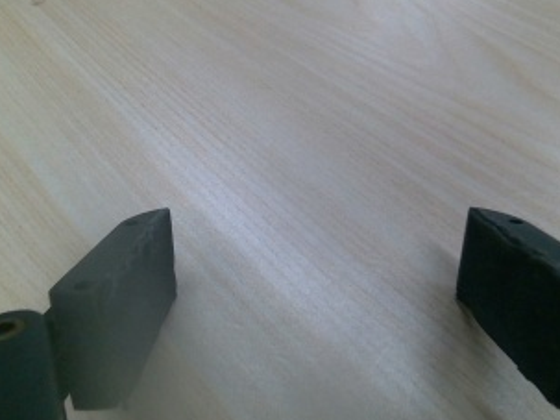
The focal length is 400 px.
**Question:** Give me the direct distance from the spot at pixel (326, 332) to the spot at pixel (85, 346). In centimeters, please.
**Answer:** That's roughly 5.7 centimeters.

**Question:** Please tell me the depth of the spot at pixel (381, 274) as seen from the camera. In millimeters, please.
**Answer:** 107 millimeters.

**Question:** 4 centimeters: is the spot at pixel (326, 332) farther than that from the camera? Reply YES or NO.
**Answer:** YES

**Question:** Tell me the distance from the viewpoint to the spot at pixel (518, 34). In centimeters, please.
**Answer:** Roughly 15.6 centimeters.

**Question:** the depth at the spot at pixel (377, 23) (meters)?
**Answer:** It's about 0.158 meters away.

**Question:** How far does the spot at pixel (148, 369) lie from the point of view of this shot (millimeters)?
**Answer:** Somewhere near 95 millimeters.

